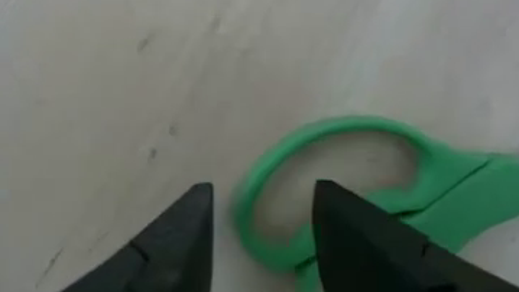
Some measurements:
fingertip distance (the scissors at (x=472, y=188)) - 0.05 meters
